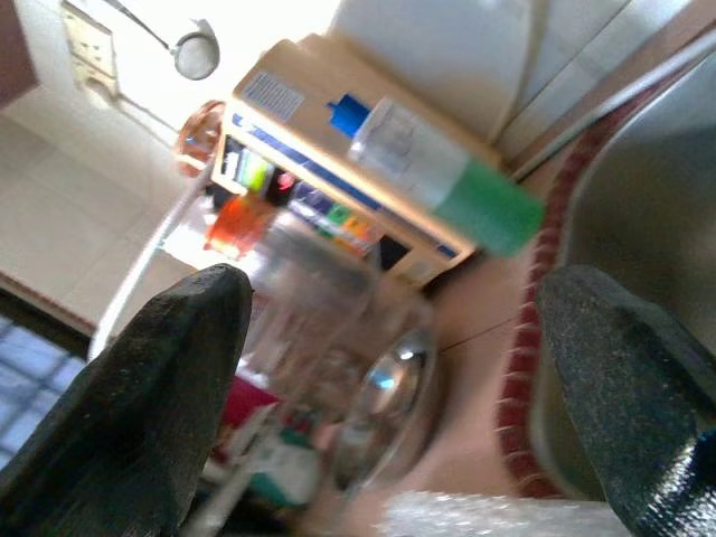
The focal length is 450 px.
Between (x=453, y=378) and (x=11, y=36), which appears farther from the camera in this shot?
(x=11, y=36)

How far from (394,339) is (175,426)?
0.450 m

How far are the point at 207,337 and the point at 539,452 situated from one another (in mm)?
240

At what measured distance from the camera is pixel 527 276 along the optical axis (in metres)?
0.356

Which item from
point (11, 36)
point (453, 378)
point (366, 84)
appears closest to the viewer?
point (453, 378)

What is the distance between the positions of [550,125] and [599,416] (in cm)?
47.9

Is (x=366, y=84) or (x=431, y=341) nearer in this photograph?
(x=431, y=341)

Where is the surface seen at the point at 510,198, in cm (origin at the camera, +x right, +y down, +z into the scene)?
(12.8, -5.5, 37.9)

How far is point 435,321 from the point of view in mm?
475

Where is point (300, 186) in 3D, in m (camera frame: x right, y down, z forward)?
(-0.061, -0.079, 0.458)

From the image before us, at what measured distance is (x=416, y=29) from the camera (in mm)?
472

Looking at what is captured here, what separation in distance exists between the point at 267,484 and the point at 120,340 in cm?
50.0

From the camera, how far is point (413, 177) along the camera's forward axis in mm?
377

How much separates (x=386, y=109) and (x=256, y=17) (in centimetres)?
28.9

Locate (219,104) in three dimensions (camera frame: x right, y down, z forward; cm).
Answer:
(-18.3, -20.7, 58.2)

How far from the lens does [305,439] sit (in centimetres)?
54.2

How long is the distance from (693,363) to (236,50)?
644 mm

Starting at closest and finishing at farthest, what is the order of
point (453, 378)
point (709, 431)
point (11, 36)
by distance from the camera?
point (709, 431) < point (453, 378) < point (11, 36)

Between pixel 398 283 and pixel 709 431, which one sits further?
pixel 398 283

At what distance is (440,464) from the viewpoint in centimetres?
31.2

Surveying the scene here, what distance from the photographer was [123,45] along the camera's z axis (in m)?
0.661

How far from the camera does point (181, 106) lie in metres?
0.717

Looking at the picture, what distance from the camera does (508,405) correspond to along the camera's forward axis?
0.284m
